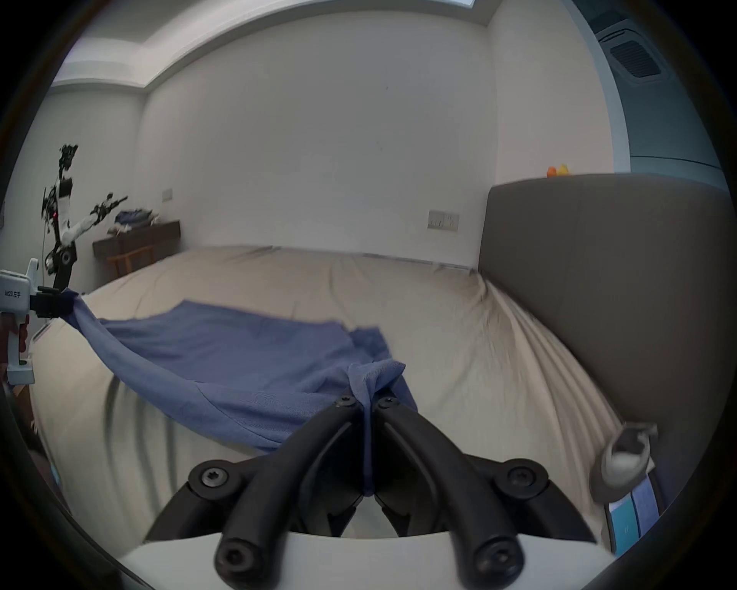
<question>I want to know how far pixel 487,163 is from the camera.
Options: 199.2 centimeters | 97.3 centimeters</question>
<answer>97.3 centimeters</answer>
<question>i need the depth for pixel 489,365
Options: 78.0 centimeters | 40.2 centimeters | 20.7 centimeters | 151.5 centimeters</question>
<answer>40.2 centimeters</answer>
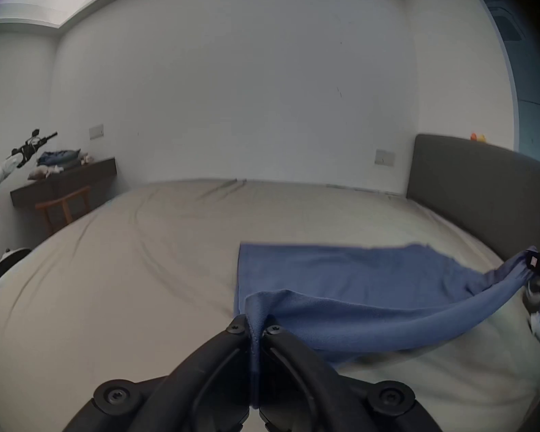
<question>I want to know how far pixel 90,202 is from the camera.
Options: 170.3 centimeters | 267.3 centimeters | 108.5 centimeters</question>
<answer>108.5 centimeters</answer>
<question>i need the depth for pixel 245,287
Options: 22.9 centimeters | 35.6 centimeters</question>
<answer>35.6 centimeters</answer>
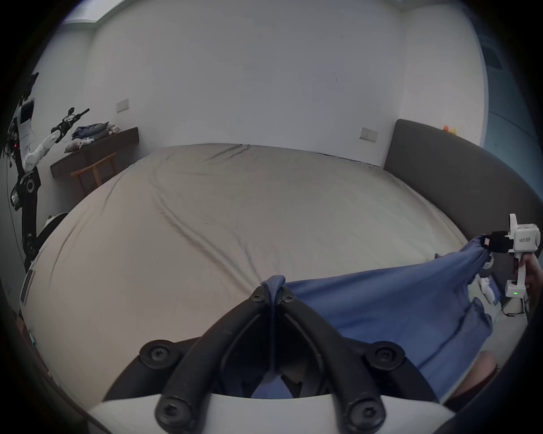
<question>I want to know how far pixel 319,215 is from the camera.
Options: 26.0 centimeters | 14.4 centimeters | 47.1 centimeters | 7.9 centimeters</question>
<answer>47.1 centimeters</answer>
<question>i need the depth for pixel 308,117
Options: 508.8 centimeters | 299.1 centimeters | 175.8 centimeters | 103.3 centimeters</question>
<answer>103.3 centimeters</answer>
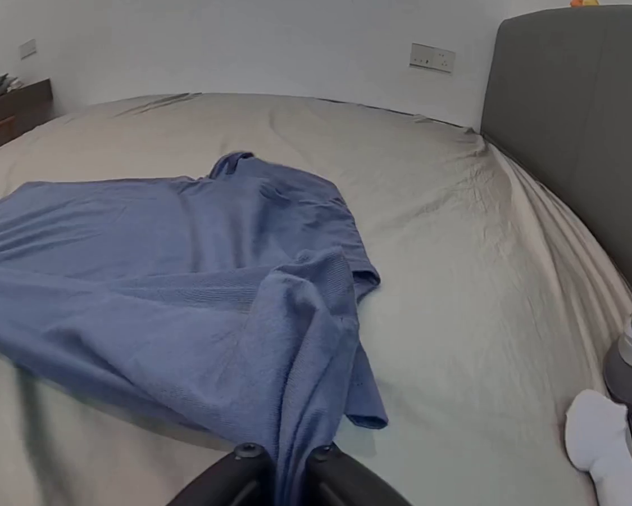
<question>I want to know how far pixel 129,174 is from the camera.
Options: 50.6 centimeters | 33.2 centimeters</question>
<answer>50.6 centimeters</answer>
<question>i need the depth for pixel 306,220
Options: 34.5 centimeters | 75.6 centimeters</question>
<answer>34.5 centimeters</answer>
